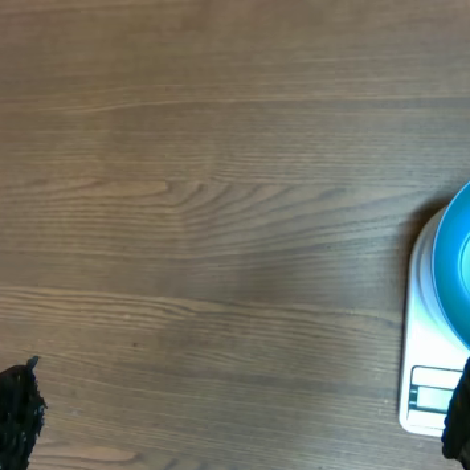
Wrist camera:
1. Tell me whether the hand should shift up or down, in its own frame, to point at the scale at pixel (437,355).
In gripper coordinates, pointing straight at the scale at pixel (437,355) requires the gripper to move down.
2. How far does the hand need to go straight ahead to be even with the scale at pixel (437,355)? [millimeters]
Only counting the approach direction, the scale at pixel (437,355) is forward of the fingertip plane by 227 mm.
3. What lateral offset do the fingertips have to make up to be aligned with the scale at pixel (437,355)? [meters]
With respect to the gripper tips, the lateral displacement of the scale at pixel (437,355) is 0.165 m to the right.
